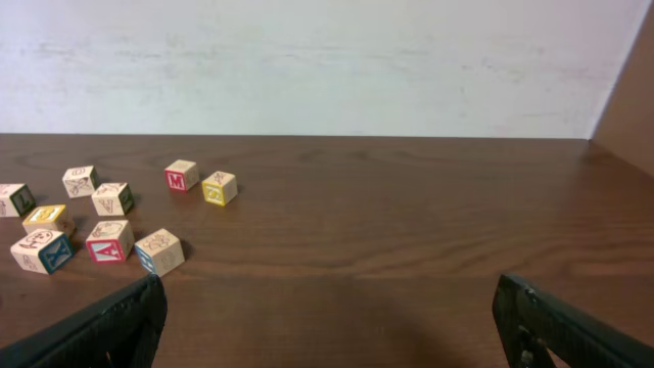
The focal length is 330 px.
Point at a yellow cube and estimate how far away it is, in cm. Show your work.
Position in the image: (219, 184)
Edges: (202, 188), (236, 188)
Apparent span = 236 - 202 = 34 px
Physical span ≈ 4.1 cm
Distance = focal length × physical span / apparent span = 330 × 4.1 / 34 = 39.8 cm
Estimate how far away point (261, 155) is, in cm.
53.7
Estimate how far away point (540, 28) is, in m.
0.54
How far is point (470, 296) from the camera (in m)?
0.31
